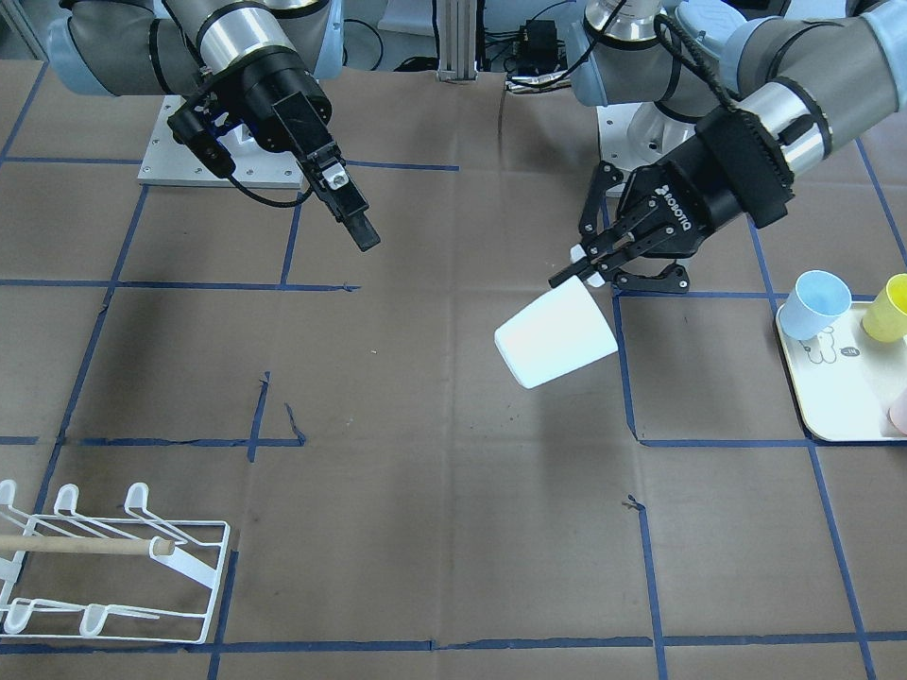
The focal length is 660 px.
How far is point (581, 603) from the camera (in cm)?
76.6
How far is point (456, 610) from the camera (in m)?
0.75
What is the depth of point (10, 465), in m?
0.81
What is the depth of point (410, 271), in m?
0.99
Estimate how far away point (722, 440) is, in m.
0.88
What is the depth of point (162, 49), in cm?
66.5
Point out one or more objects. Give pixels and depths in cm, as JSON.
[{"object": "white wire cup rack", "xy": [175, 596], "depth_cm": 74.5}]
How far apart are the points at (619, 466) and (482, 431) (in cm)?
18.3
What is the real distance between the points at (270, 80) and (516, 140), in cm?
61.7
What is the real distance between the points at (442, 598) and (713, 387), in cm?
45.6
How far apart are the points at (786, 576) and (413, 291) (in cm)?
61.6
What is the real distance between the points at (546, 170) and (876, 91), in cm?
65.2
